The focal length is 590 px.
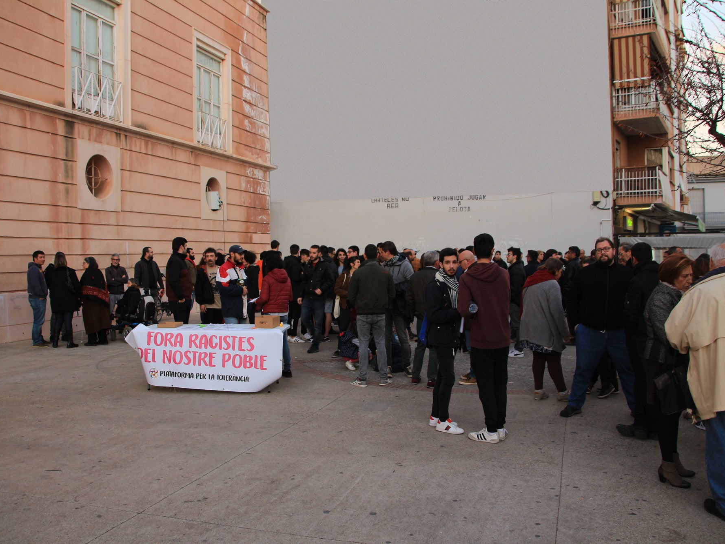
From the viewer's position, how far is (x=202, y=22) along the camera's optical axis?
17898mm

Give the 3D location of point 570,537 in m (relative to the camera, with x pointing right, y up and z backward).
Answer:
(1.29, -1.66, -3.66)

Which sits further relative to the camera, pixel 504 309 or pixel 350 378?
pixel 350 378

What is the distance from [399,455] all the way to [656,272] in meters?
3.19

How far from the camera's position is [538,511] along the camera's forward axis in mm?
4057

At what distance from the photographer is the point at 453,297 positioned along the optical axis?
6.28 metres

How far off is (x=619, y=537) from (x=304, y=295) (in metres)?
8.19

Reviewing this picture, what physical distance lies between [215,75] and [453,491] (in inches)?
688

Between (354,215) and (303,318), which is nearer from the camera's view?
(303,318)

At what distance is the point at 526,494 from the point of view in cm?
435

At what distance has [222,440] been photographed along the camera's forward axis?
18.6 ft

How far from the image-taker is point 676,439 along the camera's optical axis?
177 inches

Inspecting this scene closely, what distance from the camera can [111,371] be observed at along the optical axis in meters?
9.03

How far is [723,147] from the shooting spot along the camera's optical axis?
8055mm

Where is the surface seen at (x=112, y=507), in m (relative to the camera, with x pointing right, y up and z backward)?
(-1.76, -1.66, -4.16)

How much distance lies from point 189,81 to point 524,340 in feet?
45.2

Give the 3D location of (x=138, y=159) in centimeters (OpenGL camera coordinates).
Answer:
(-577, 291, -1522)

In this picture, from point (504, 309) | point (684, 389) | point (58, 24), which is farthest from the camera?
point (58, 24)

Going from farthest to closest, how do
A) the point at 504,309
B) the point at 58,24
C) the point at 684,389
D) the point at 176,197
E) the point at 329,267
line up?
1. the point at 176,197
2. the point at 58,24
3. the point at 329,267
4. the point at 504,309
5. the point at 684,389

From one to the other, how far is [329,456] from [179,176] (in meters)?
13.3

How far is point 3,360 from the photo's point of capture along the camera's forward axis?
32.6ft

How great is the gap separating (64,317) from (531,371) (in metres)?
8.76

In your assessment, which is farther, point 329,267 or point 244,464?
point 329,267
